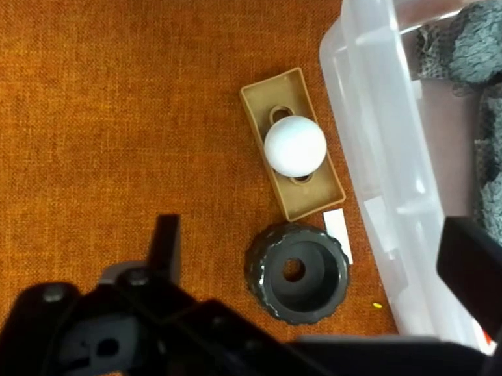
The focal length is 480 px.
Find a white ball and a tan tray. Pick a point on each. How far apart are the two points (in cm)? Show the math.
White ball: pixel (294, 139), depth ≈ 27.5 cm
Tan tray: pixel (274, 99), depth ≈ 30.5 cm
Offset in the image plane ≈ 2.9 cm
Depth offset = 30.5 − 27.5 = 3.0 cm
Total distance = √(offset in the image plane² + depth offset²) = √(2.9² + 3.0²) = 4.2 cm
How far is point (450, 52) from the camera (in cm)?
29.3
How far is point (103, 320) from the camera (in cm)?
11.1
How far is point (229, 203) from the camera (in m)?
0.307
